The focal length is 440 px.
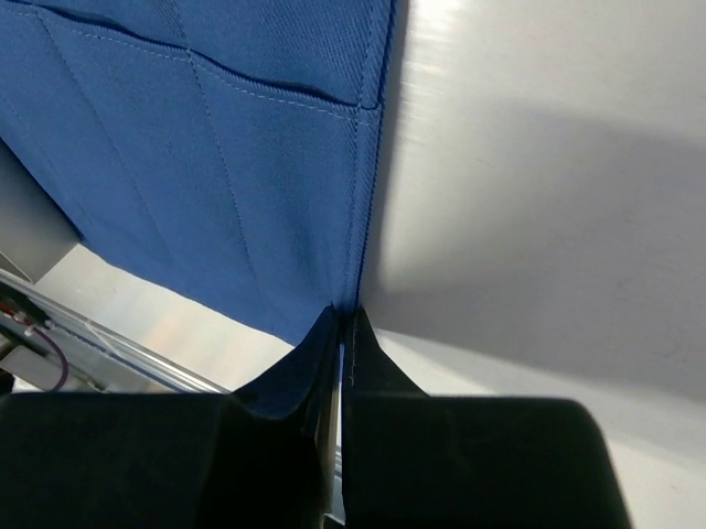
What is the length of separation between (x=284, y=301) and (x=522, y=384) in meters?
0.086

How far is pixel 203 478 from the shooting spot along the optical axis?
30 millimetres

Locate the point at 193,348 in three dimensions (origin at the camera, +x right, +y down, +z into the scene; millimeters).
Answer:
(-113, 58, 290)

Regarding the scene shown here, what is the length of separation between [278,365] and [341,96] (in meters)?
0.057

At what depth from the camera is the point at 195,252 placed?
0.544 feet

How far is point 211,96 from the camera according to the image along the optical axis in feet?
0.316

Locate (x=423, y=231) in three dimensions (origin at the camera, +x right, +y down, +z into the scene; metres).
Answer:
(0.014, -0.007, 0.102)

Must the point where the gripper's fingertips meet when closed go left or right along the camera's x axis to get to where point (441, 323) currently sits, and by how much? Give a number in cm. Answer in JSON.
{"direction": "right", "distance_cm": 2.9}

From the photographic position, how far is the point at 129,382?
0.543m

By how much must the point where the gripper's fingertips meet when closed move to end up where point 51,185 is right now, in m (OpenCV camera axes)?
(-0.126, -0.051, 0.032)

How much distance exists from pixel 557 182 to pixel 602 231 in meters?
0.014

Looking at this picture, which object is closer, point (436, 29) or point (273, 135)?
point (436, 29)

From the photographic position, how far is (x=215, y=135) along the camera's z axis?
0.106m

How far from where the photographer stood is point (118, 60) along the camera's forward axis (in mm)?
103

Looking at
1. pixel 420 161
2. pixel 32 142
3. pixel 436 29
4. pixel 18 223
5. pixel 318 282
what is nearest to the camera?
pixel 436 29

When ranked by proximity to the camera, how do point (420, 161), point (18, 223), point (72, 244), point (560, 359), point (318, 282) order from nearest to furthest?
point (420, 161) < point (560, 359) < point (318, 282) < point (18, 223) < point (72, 244)

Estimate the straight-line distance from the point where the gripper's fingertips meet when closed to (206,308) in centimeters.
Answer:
9.6

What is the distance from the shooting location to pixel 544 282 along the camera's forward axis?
0.097m

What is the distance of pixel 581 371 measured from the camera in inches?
4.56

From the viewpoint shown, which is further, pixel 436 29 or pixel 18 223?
pixel 18 223

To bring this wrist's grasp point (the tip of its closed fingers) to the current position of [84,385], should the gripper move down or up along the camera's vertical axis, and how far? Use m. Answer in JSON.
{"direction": "down", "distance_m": 0.213}

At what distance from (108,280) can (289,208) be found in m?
0.198

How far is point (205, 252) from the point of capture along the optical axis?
6.36 inches

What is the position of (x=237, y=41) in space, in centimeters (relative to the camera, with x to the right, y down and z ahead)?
(-2.4, -4.3, 8.3)

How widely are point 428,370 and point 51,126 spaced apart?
6.06 inches

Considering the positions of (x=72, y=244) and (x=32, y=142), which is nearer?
(x=32, y=142)
